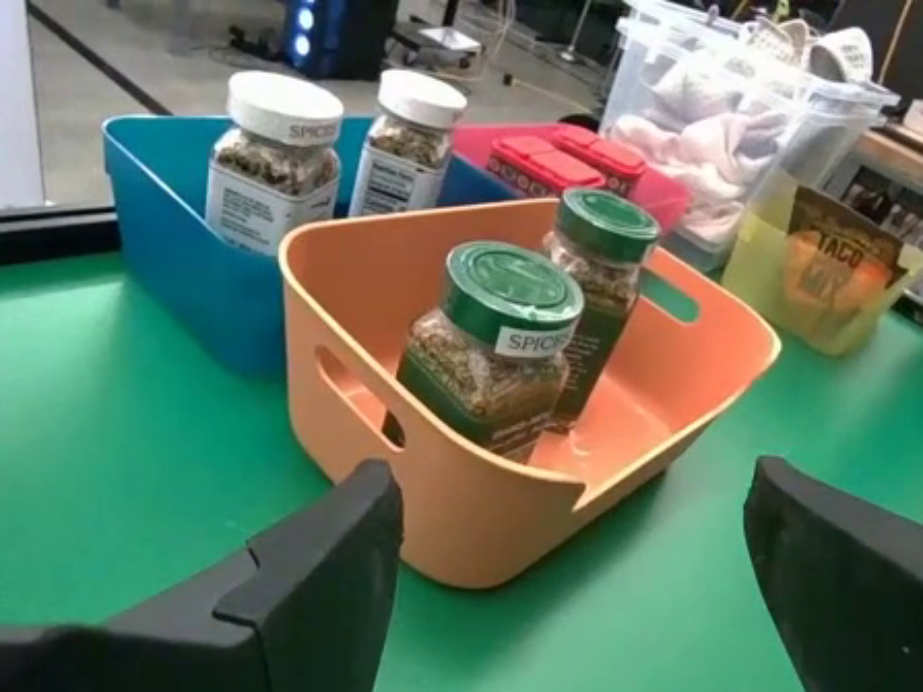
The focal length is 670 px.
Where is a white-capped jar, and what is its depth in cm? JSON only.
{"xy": [271, 189], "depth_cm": 27.4}
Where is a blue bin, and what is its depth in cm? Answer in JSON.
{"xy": [217, 281], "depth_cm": 27.0}
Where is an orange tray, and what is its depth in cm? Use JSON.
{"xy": [496, 509], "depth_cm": 19.7}
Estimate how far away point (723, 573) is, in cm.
29.0
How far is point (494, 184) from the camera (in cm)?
39.4
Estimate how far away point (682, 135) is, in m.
0.553
